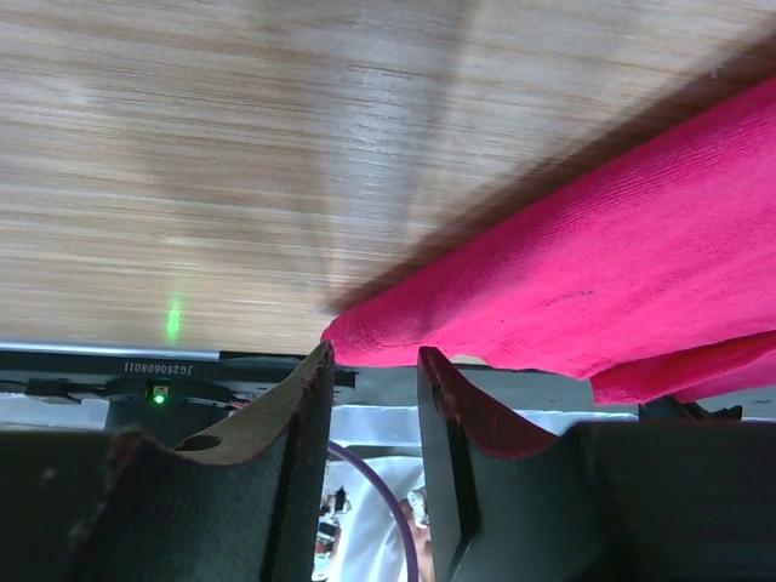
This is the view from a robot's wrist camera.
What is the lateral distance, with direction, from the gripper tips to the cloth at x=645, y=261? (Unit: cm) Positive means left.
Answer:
-6.7
